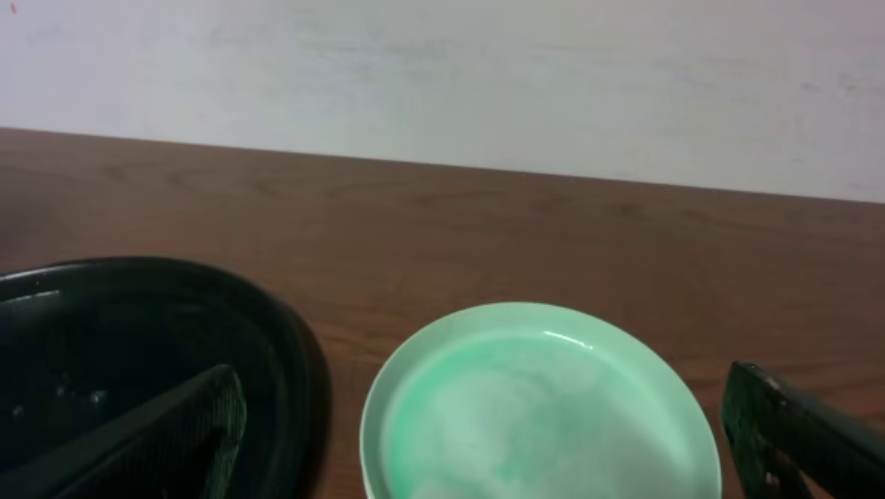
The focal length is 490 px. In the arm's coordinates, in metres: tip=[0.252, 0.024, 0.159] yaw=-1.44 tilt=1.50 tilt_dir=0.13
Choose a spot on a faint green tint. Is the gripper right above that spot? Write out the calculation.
Faint green tint: at (538, 411)
Where the gripper would land: below the image
Gap right in the image ~ 0.039 m
Gap up in the image ~ 0.140 m
Image right, in the arm's axes = (cos(yaw), sin(yaw)) = (cos(-1.44), sin(-1.44)) = (0.130, -0.991)
Image up, in the arm's axes = (-sin(yaw), cos(yaw)) = (0.991, 0.130)
Move = gap right * image right + gap up * image up = 0.039 * (0.130, -0.991) + 0.140 * (0.991, 0.130) = (0.144, -0.020) m
New position = tip + move = (0.252, 0.024) + (0.144, -0.020) = (0.396, 0.004) m
Distance to move = sqrt(0.144**2 + (-0.020)**2) = 0.145 m
Lined up (within 0.02 m)? 0.145 >= 0.02, so no
